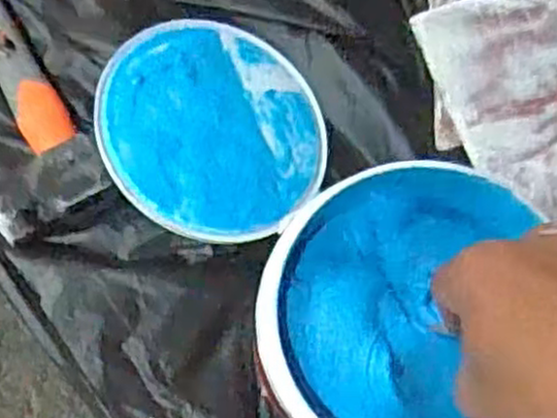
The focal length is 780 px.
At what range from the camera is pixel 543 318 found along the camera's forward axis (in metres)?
0.26

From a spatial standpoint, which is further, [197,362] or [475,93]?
[475,93]

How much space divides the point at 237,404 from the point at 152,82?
0.19 meters

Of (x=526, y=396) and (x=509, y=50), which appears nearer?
(x=526, y=396)

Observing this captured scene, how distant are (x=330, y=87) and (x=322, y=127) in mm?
28

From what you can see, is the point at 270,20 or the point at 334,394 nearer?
the point at 334,394

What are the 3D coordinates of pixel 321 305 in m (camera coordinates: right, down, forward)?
(0.020, 0.045, 0.365)

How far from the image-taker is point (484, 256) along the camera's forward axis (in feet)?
0.94

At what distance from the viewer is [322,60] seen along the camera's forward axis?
20.32 inches

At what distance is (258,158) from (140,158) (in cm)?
7.3

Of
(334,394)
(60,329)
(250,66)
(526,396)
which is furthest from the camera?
(250,66)

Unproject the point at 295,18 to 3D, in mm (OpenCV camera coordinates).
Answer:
(10, -121, 519)

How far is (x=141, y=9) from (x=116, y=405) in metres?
0.25

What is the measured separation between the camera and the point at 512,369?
268 millimetres

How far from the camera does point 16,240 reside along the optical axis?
436mm

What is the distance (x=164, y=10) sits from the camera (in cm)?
51.1

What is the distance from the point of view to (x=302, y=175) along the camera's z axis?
19.03 inches

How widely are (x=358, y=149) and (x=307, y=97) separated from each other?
4.7 cm

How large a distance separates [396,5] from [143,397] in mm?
298

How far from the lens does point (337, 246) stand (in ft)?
1.29

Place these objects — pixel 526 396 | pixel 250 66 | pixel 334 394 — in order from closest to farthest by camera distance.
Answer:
pixel 526 396, pixel 334 394, pixel 250 66

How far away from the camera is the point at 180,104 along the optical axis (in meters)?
0.46

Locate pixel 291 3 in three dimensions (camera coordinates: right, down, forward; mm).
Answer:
(7, -132, 522)
